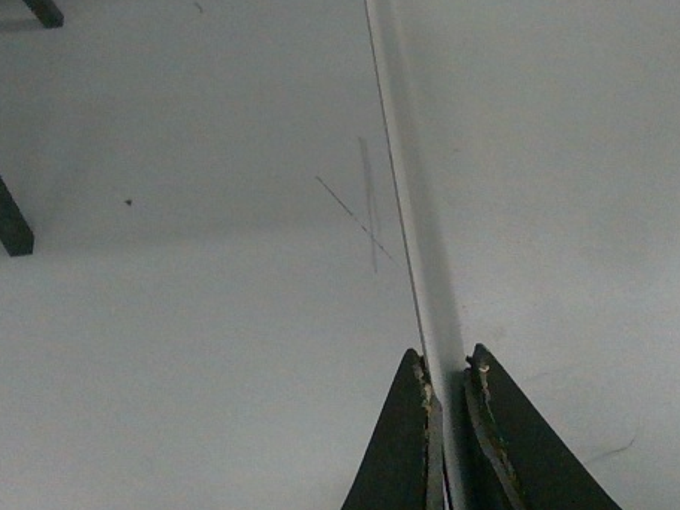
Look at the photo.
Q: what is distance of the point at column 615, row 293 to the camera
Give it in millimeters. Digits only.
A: 111
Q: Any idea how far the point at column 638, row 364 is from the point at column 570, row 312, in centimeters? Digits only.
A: 1.5
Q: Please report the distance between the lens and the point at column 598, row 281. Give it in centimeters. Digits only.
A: 11.2
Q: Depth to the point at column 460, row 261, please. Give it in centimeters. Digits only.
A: 11.6
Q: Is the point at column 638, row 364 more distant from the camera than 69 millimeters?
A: Yes
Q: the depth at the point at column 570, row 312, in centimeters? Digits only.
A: 11.0
